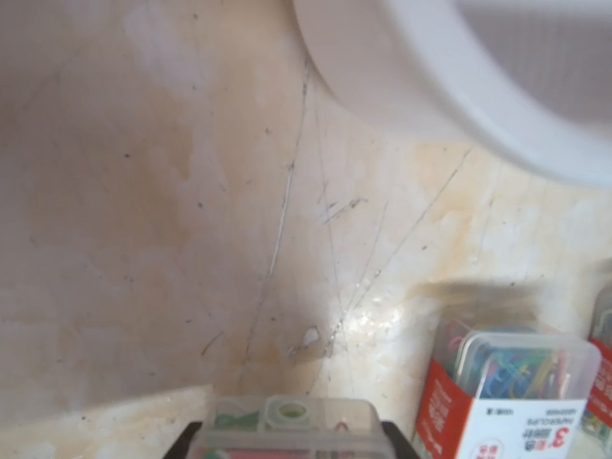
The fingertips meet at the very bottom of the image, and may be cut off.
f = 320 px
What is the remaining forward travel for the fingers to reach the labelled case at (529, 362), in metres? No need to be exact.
roughly 0.02m
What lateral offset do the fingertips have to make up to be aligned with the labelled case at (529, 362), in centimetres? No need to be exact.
8cm to the right
